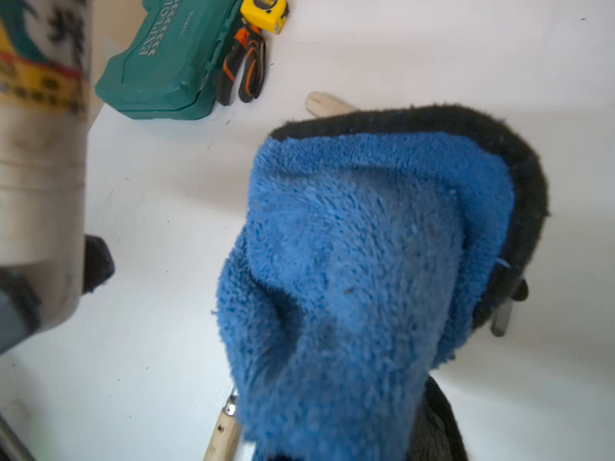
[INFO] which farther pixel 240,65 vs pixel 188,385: pixel 240,65
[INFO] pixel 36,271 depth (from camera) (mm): 94
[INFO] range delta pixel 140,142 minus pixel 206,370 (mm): 166
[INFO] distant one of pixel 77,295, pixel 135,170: pixel 135,170
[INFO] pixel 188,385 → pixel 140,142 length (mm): 349
